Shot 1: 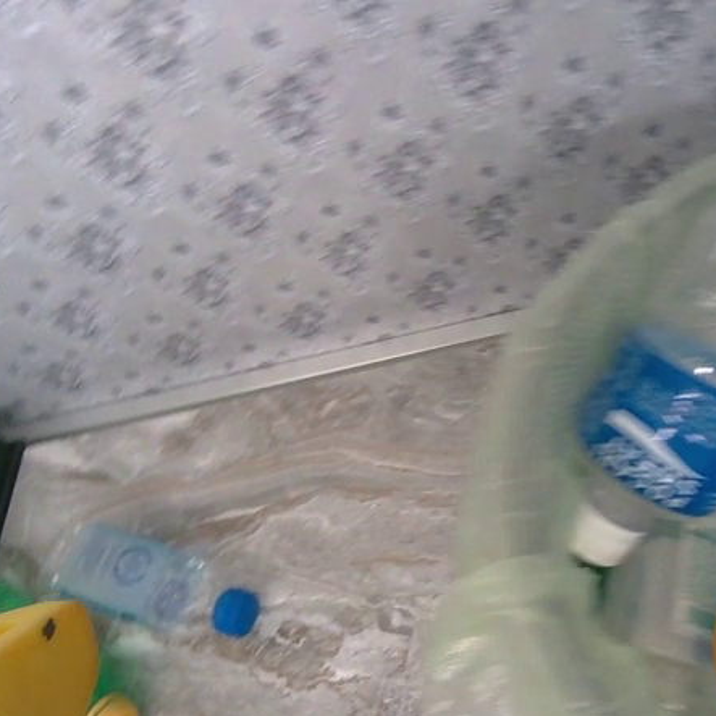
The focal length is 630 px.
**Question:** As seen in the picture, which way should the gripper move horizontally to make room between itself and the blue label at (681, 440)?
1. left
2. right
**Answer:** 1

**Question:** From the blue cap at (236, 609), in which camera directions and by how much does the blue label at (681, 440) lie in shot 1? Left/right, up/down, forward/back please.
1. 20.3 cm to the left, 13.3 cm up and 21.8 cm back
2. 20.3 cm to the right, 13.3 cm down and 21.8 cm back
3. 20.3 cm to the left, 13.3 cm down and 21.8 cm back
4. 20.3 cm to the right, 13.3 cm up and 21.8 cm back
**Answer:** 4

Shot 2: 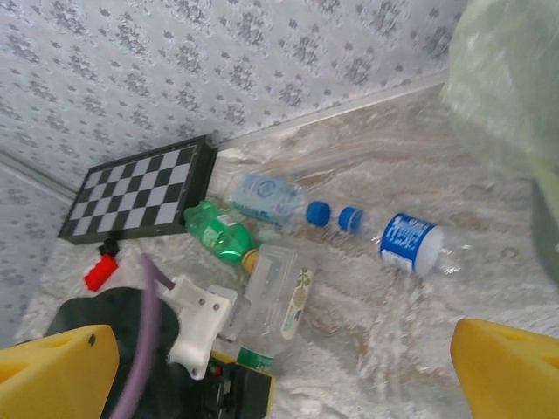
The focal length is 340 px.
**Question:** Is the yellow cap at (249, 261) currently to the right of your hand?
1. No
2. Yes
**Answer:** 1

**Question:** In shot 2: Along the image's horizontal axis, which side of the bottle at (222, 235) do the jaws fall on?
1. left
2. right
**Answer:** 2

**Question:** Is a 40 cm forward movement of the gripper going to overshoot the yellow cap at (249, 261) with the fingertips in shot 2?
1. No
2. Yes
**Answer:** 2

